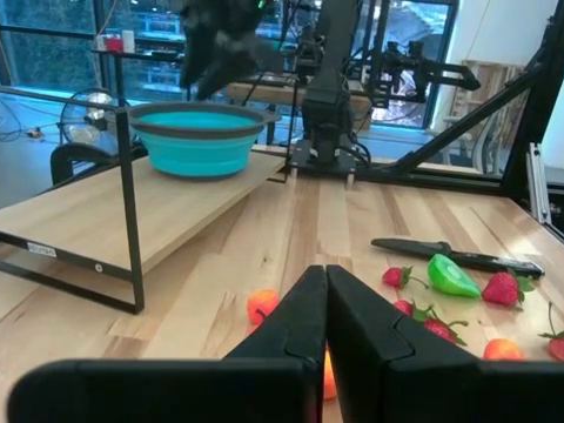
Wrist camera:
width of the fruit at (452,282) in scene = 3.3 cm
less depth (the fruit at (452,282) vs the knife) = The fruit
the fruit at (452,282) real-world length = 5.2 cm
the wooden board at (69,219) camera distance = 40.4 cm
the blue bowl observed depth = 47.9 cm
